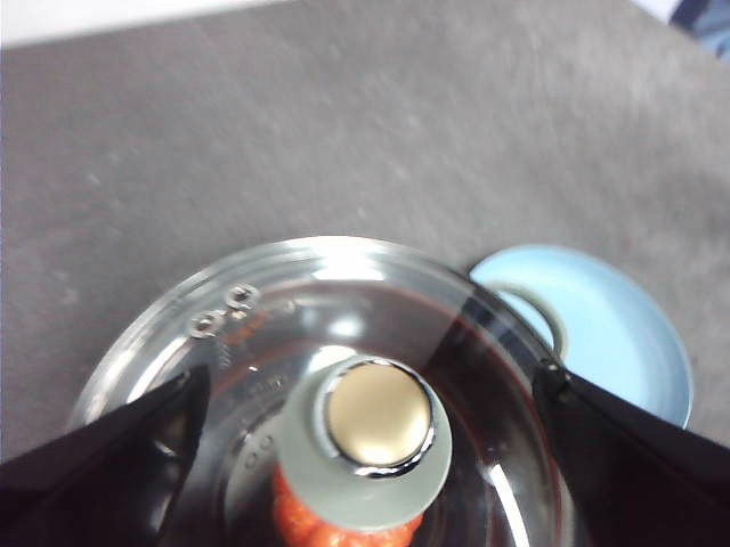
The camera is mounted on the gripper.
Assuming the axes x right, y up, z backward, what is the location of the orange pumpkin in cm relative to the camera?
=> (-2.9, -10.2, -21.0)
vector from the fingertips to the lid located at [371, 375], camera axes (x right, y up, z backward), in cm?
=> (-0.1, -1.1, -6.2)
